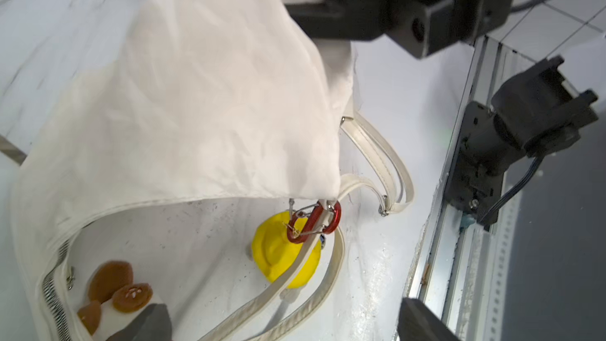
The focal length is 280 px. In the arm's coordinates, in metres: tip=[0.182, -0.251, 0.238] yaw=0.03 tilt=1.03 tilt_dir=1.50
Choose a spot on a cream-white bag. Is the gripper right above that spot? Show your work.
Cream-white bag: at (210, 117)
Spot straight below the gripper: (239, 328)
Gap right in the image ≈ -0.026 m
Gap up in the image ≈ 0.061 m
Image right, in the arm's axes = (cos(yaw), sin(yaw)) = (cos(0.03), sin(0.03)) = (1.000, 0.030)
Image up, in the arm's axes = (-sin(yaw), cos(yaw)) = (-0.030, 1.000)
Move = gap right * image right + gap up * image up = -0.026 * (1.000, 0.030) + 0.061 * (-0.030, 1.000) = (-0.028, 0.060) m
Target = tip + move = (0.182, -0.251) + (-0.028, 0.060) = (0.154, -0.191) m
Distance to move = sqrt((-0.028)^2 + 0.060^2) = 0.066 m
Lined up (within 0.02 m)? 0.066 >= 0.02, so no
